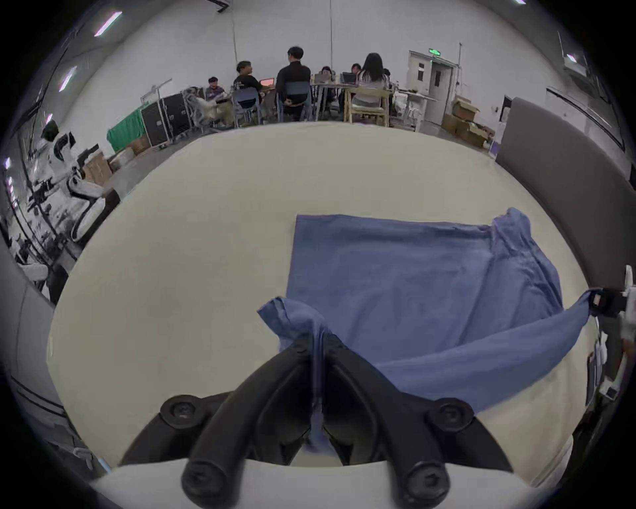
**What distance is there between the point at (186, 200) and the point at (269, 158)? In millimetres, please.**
285

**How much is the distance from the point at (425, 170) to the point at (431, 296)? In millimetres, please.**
479

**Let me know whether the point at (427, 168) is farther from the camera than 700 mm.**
No.

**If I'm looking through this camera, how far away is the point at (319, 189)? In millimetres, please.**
411

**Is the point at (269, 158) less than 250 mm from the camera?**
No.

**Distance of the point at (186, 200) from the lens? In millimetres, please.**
422

